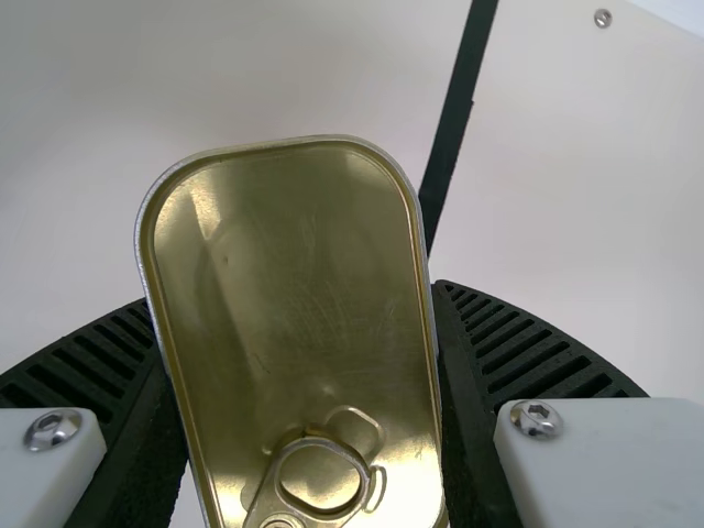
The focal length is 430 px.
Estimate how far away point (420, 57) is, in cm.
28.2
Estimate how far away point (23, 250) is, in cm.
23.5
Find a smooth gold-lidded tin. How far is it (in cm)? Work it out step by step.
Location: (282, 252)
Opposite edges: (164, 358), (433, 324)
Span in pixels = √((433 - 164)² + (358 - 324)²) = 271 px
True span ≈ 5.4 cm
Distance = focal length × true span / span in pixels = 430 × 5.4 / 271 = 8.6 cm
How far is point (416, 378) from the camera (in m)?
0.090
